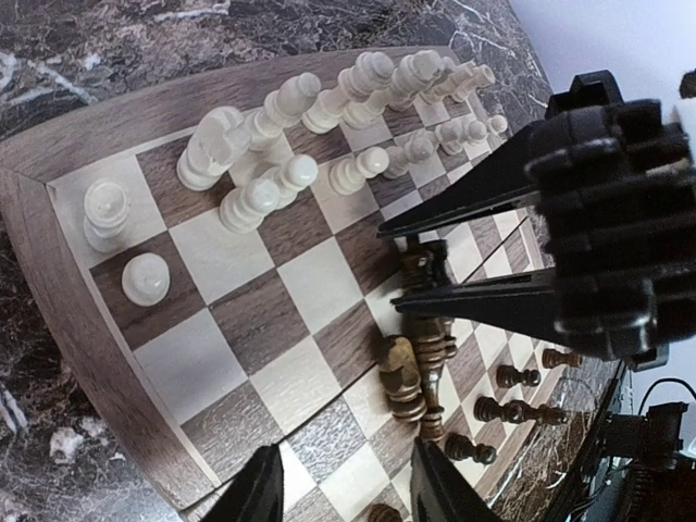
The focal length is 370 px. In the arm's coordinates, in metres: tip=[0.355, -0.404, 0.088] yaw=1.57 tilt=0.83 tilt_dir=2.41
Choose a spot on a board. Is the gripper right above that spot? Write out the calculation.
Board: pixel (252, 356)
Going straight down, the gripper lands at: (272, 424)
Error right in the picture ≈ -0.007 m
Error up in the picture ≈ 0.027 m
Picture right, in the arm's axes = (cos(yaw), sin(yaw)) = (cos(1.57), sin(1.57)) = (0.001, 1.000)
Picture up, in the arm's axes = (-sin(yaw), cos(yaw)) = (-1.000, 0.001)
Move = error right × picture right + error up × picture up = -0.007 × (0.001, 1.000) + 0.027 × (-1.000, 0.001) = (-0.027, -0.007) m
New position = tip + move = (0.355, -0.404) + (-0.027, -0.007) = (0.328, -0.411) m
Distance to move = √((-0.027)² + (-0.007)²) = 0.028 m
Lined up (within 0.02 m)? 0.028 ≥ 0.02, so no
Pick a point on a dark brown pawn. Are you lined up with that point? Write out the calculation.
Dark brown pawn: pixel (460, 448)
Going straight down, the gripper lands at: (272, 424)
Error right in the picture ≈ 0.104 m
Error up in the picture ≈ -0.032 m
Picture right, in the arm's axes = (cos(yaw), sin(yaw)) = (cos(1.57), sin(1.57)) = (0.001, 1.000)
Picture up, in the arm's axes = (-sin(yaw), cos(yaw)) = (-1.000, 0.001)
Move = error right × picture right + error up × picture up = 0.104 × (0.001, 1.000) + (-0.032) × (-1.000, 0.001) = (0.032, 0.104) m
New position = tip + move = (0.355, -0.404) + (0.032, 0.104) = (0.387, -0.300) m
Distance to move = √(0.032² + 0.104²) = 0.109 m
Lined up (within 0.02 m)? 0.109 ≥ 0.02, so no
